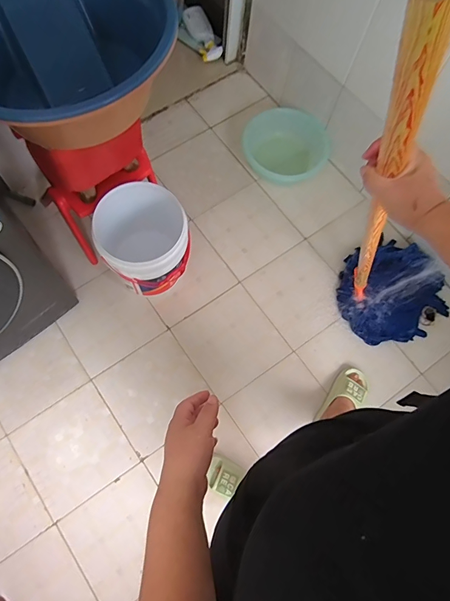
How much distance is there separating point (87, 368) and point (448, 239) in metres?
1.098

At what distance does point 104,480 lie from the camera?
3.701 feet

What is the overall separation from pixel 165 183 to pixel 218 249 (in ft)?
1.125

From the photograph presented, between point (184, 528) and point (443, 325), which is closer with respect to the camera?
point (184, 528)

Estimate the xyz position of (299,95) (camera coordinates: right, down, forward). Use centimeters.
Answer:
(28.6, -80.3, 158.2)

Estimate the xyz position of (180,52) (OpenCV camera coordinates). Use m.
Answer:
(-0.198, -1.070, 1.703)

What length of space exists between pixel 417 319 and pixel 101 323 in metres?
1.085

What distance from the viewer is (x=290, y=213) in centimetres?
148.8

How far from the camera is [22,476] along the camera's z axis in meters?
1.099

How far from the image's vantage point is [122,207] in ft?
3.678

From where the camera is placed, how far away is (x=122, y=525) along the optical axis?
1.097m

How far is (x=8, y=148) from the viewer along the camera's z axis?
4.082ft

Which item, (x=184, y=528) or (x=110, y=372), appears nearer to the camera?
(x=184, y=528)

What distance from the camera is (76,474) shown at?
112.0 cm

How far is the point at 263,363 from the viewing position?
1310mm

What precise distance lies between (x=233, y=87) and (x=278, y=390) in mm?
1332

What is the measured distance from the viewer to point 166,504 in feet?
1.133

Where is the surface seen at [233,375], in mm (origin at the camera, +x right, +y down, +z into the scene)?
(26, 255, 1282)

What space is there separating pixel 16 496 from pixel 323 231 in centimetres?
135.0

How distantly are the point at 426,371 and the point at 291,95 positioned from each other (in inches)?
46.39

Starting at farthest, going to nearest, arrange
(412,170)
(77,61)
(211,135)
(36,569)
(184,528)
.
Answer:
(211,135), (36,569), (77,61), (412,170), (184,528)

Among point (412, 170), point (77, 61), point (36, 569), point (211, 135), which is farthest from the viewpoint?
point (211, 135)
